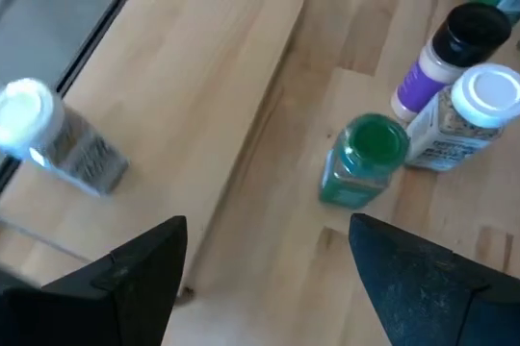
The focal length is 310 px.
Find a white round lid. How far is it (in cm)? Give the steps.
Position in the image: (491, 90)
Edge pixels: (467, 119), (515, 71)
Span in pixels = sqrt((515 - 467)**2 + (119 - 71)**2) = 68 px
True span ~ 4.1 cm
Depth = focal length * true span / span in pixels = 310 * 4.1 / 68 = 18.7 cm
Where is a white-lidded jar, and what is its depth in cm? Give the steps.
Position in the image: (461, 120)
Edge pixels: (407, 162), (519, 75)
Span in pixels = sqrt((519 - 407)**2 + (162 - 75)**2) = 142 px
True span ~ 10.6 cm
Depth = focal length * true span / span in pixels = 310 * 10.6 / 142 = 23.1 cm
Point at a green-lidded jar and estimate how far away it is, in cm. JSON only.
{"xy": [367, 153], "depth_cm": 20.6}
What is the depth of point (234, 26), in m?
0.33
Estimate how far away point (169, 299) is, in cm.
8.7
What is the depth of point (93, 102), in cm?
31.7
